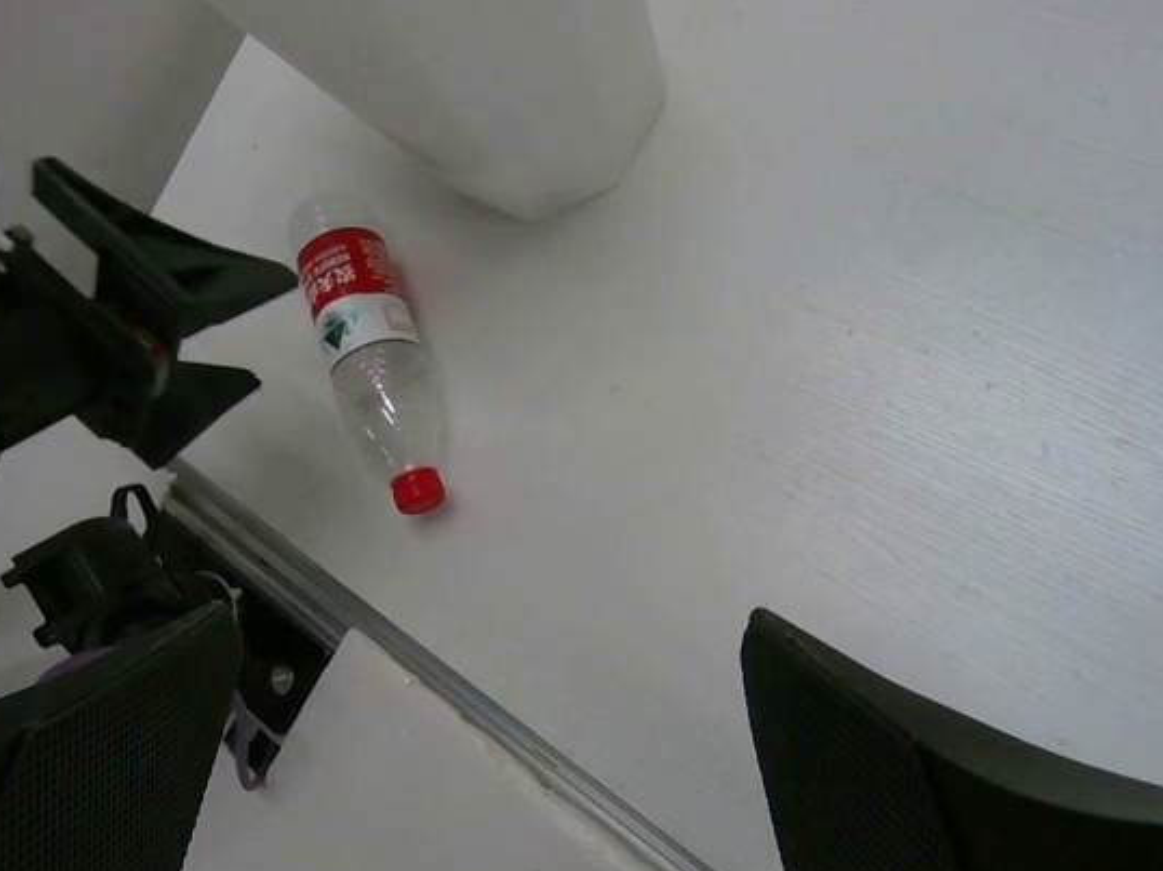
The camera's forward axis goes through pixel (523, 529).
Find the printed label in the camera frame (x right, y down, z forward) and report its coordinates in inches. (-4.5, -6.5, 21.3)
